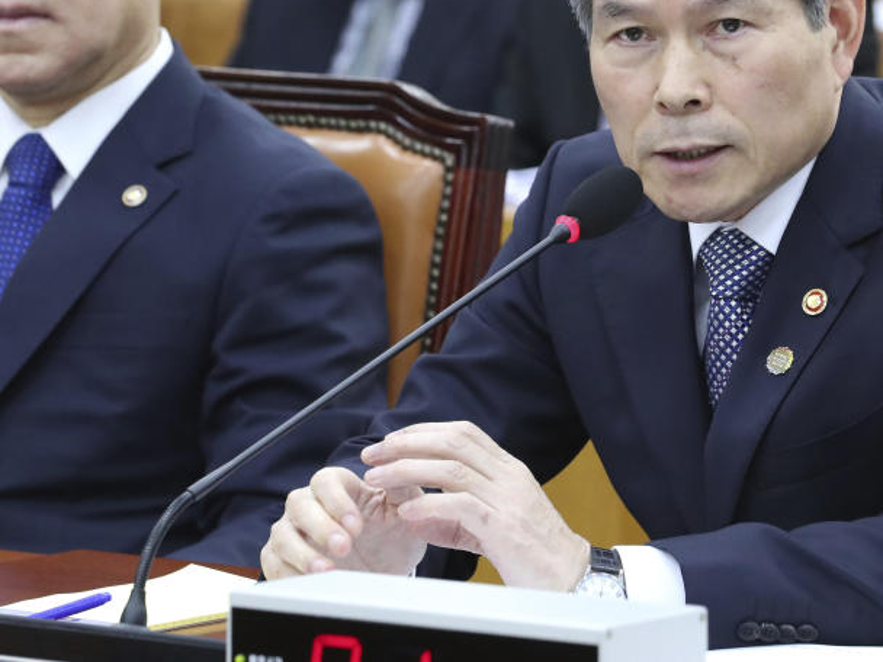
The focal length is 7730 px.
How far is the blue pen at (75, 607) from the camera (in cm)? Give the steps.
Edge pixels: (34, 618), (109, 593)
True size across the line of sight ~ 4.6 cm
Size in the image = sqrt((109 - 34)**2 + (618 - 593)**2) = 79 px
Distance from the camera = focal length * true size / size in the image = 7730 * 4.6 / 79 = 450.1 cm
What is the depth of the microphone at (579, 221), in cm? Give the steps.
Edge pixels: (130, 592), (632, 172)
True size across the line of sight ~ 38.7 cm
Size in the image = sqrt((632 - 130)**2 + (592 - 172)**2) = 655 px
Distance from the camera = focal length * true size / size in the image = 7730 * 38.7 / 655 = 456.7 cm
